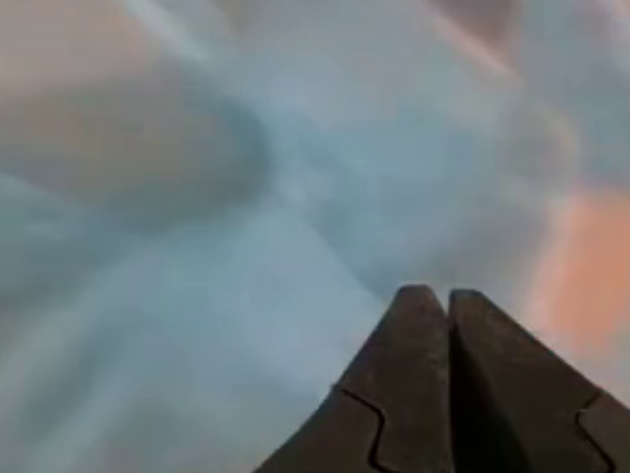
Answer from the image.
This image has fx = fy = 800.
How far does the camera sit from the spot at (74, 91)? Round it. Approximately 16 centimeters.
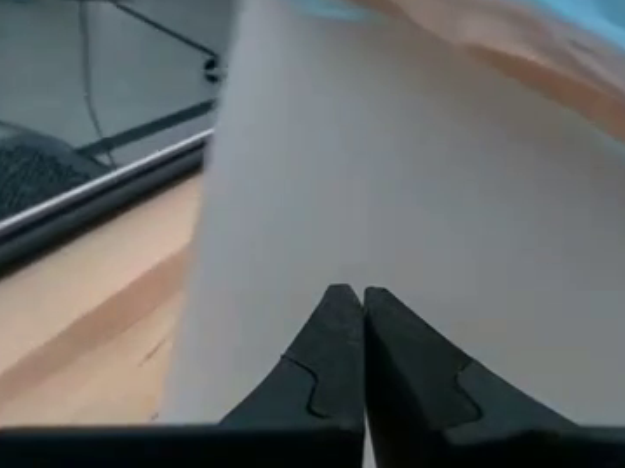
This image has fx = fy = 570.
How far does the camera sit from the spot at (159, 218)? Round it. Approximately 43 centimeters.
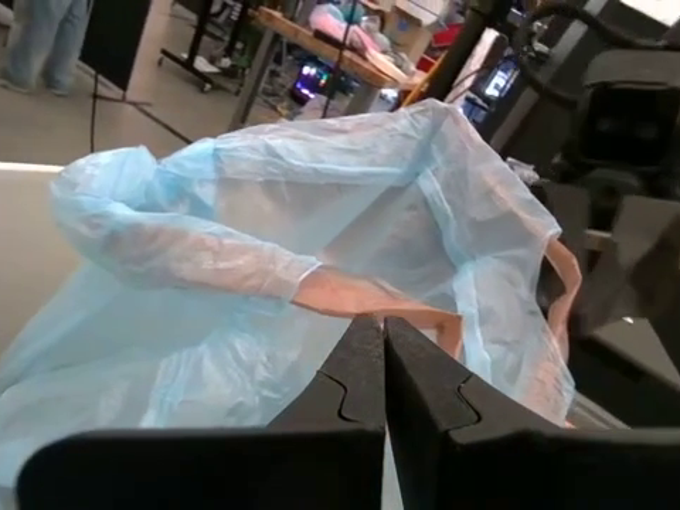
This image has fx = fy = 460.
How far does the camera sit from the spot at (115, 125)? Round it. Approximately 295 centimeters.
